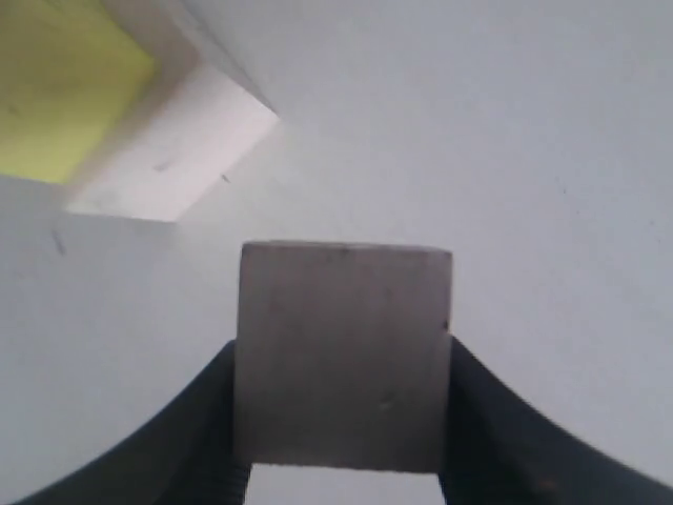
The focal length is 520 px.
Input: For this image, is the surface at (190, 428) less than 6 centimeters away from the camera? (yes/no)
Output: no
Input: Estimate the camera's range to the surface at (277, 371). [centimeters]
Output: Estimated at 9.7 centimeters.
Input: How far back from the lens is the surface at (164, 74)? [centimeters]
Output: I'd estimate 18.8 centimeters.
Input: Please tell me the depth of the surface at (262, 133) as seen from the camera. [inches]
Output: It's roughly 10.4 inches from the lens.
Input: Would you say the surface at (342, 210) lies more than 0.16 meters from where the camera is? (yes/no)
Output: yes
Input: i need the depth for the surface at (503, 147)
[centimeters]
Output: Its depth is about 24.0 centimeters.
